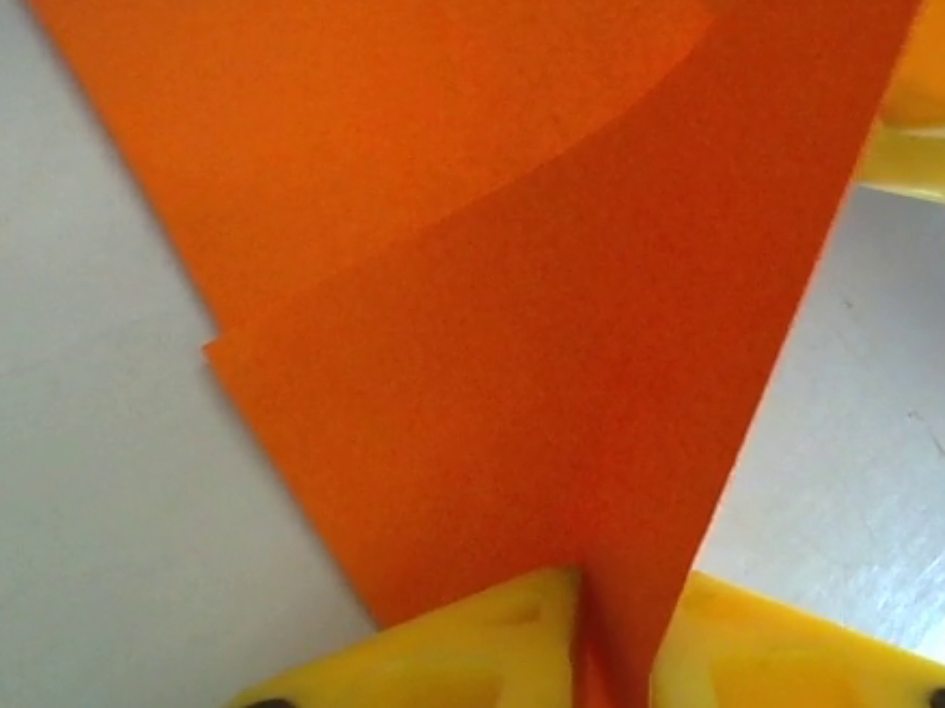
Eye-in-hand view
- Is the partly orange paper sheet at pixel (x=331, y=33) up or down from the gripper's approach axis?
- up
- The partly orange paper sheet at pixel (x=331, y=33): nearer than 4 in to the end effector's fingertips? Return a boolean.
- true
